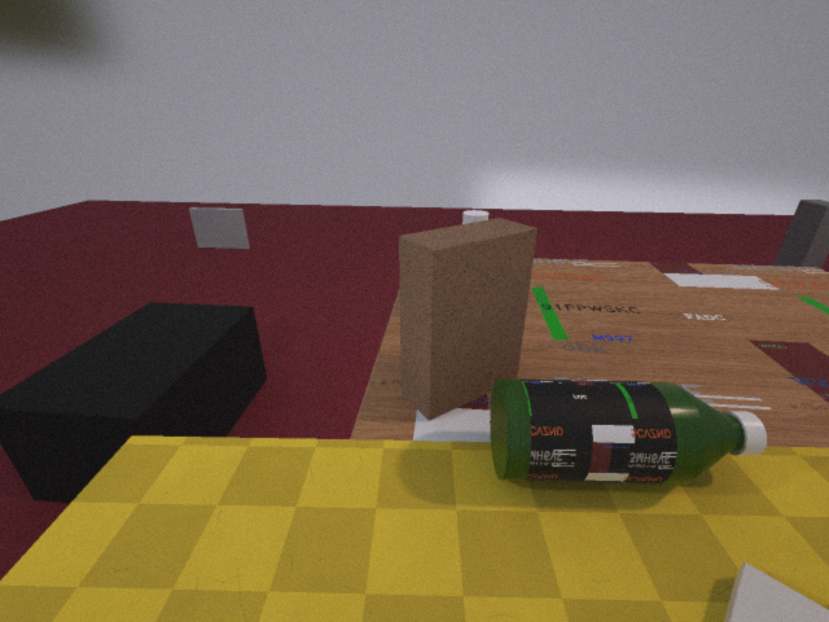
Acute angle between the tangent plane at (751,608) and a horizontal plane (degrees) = 0
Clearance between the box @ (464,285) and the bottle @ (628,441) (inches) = 1.4
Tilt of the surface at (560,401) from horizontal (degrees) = 17
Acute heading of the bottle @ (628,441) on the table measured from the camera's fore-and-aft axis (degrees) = 88
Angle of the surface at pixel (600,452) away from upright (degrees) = 18
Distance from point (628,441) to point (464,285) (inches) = 5.9
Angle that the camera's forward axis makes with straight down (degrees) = 64
